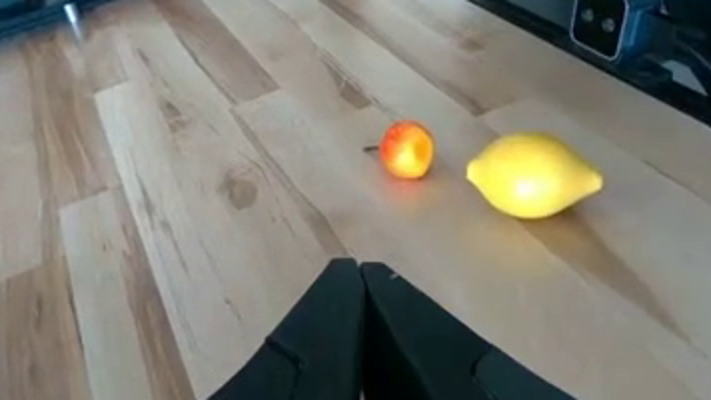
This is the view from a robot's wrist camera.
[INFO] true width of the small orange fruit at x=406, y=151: 3.1 cm
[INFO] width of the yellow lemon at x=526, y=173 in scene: 4.6 cm
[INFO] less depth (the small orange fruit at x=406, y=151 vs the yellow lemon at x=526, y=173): The yellow lemon
